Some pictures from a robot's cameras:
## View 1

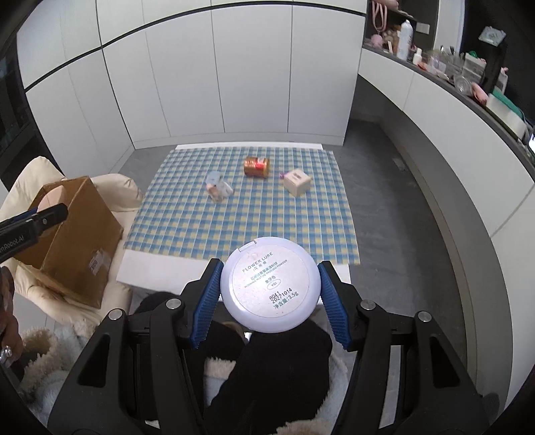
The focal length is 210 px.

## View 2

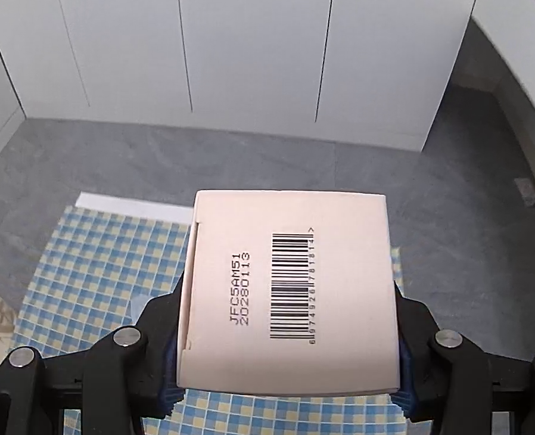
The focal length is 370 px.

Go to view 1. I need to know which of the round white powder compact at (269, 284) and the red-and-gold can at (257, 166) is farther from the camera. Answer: the red-and-gold can
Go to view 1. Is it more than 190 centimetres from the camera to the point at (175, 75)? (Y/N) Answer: N
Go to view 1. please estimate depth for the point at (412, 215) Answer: about 107.8 centimetres
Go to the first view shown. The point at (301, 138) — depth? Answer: about 146.9 centimetres
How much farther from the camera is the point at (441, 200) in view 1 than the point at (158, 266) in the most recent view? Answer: 44.9 centimetres
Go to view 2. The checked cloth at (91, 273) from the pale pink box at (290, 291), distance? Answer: about 55.2 centimetres
